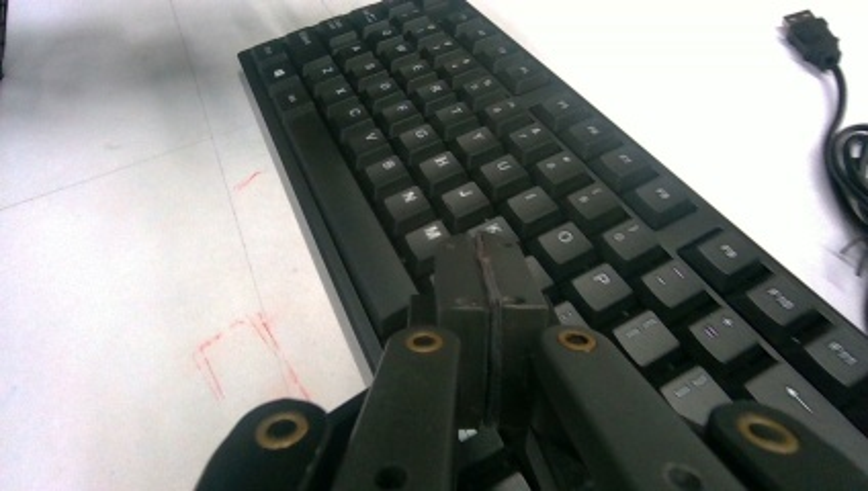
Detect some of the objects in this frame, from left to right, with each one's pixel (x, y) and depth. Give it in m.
black keyboard: [398, 129]; 0.187 m
black USB cable: [844, 150]; 0.183 m

